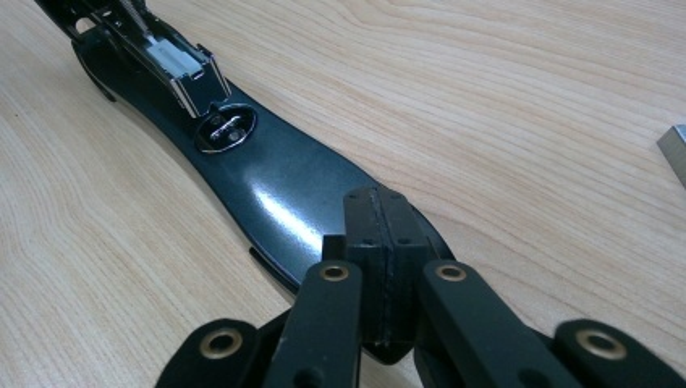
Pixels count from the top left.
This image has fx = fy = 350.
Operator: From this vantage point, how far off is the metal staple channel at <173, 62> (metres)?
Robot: 0.125 metres
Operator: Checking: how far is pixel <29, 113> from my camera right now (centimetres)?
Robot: 19.2 centimetres
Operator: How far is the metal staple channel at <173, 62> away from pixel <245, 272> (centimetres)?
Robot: 8.0 centimetres
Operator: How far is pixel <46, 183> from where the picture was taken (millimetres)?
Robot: 162 millimetres
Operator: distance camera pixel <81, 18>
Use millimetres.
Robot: 166 millimetres
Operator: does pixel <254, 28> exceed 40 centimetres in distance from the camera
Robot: no
